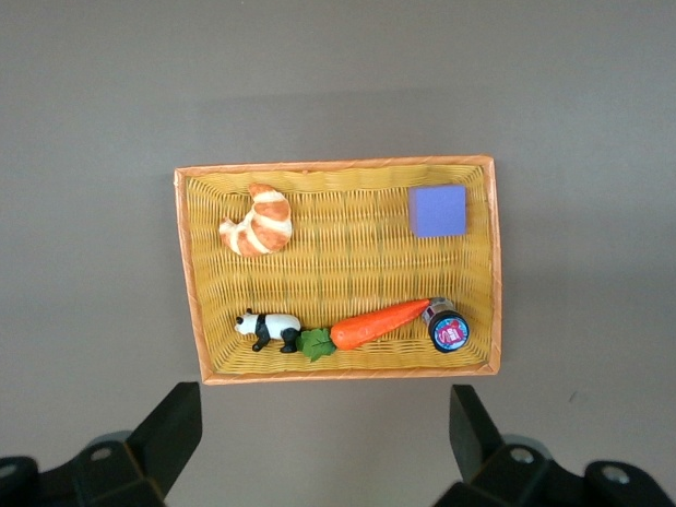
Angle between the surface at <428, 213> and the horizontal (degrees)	2
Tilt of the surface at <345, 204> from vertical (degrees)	90
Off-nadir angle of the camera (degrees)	9
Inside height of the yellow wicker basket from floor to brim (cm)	6.5
